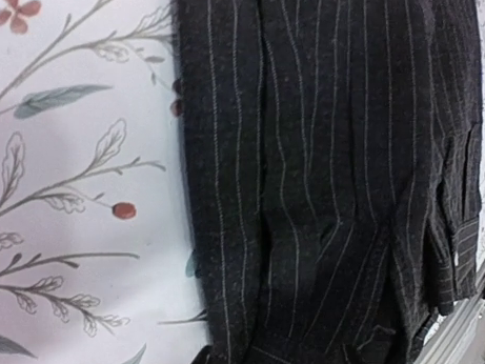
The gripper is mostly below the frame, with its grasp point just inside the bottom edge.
The horizontal and vertical correction to target the black cloth at (330, 71) is 2.2 cm right and 6.6 cm up.
In the gripper's forward direction, the gap from the tips to the black cloth at (330, 71) measures 9.0 cm.
